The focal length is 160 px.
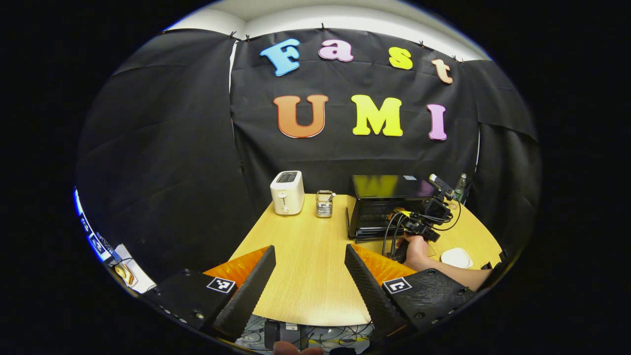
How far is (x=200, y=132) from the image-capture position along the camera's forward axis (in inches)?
22.23

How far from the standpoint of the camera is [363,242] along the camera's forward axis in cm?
46.6

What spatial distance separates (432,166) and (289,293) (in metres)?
1.05

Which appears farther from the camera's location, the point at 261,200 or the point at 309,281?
the point at 261,200

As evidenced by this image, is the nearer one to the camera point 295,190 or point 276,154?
point 295,190

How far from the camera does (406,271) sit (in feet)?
0.27

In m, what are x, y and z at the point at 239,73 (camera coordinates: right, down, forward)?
(-0.450, -0.739, 0.640)

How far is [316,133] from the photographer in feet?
2.72

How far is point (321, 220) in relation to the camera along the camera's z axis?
24.04 inches

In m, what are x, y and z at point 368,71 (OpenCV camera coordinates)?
(0.324, -0.752, 0.675)

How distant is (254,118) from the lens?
0.78 meters

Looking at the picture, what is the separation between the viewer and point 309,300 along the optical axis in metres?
0.27

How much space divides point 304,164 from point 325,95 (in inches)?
18.32

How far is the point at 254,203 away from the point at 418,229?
37.90 inches

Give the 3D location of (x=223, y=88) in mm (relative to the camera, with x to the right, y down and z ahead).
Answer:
(-502, -583, 613)

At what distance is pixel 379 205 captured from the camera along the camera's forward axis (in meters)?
0.44

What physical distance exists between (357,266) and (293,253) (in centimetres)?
38.4

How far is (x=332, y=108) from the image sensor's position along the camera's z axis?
77.9 cm

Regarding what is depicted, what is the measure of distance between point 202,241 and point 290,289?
597 millimetres

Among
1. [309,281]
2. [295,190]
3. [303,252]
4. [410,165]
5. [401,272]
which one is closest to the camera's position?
[401,272]

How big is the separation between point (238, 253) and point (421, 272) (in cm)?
50.5

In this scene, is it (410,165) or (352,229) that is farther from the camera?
(410,165)

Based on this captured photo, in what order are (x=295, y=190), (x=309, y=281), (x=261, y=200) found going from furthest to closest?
(x=261, y=200), (x=295, y=190), (x=309, y=281)
